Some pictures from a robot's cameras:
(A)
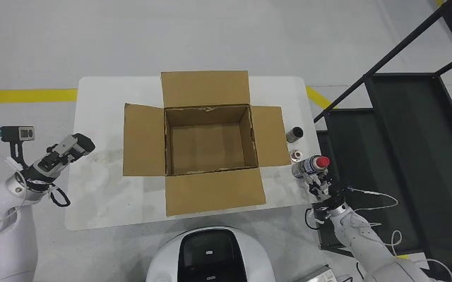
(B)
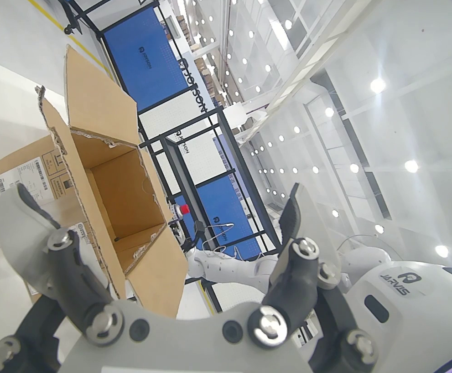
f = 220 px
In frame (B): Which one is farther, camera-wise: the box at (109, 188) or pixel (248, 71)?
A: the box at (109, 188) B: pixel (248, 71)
B
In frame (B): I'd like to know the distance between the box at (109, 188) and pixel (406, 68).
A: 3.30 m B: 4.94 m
B
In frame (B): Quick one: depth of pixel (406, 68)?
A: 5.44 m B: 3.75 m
B
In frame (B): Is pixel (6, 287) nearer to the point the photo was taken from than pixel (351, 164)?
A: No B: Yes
B
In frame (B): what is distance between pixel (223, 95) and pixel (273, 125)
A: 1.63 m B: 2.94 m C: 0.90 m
A
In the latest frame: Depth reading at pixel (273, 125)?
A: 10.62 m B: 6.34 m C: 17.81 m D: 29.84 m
B
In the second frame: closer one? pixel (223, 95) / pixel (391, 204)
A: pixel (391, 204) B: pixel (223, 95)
A
